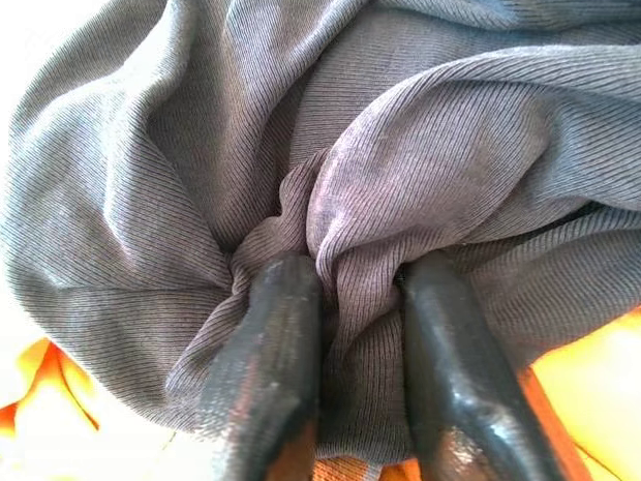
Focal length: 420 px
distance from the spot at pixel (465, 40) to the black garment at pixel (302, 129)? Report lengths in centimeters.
4.0 centimeters

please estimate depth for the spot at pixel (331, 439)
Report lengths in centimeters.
8.0 centimeters

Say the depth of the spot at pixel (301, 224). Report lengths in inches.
3.5 inches

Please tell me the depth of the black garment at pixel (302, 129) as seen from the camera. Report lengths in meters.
0.097 meters

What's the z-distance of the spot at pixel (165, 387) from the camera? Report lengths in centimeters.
9.1 centimeters

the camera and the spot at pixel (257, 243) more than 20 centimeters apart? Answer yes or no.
no

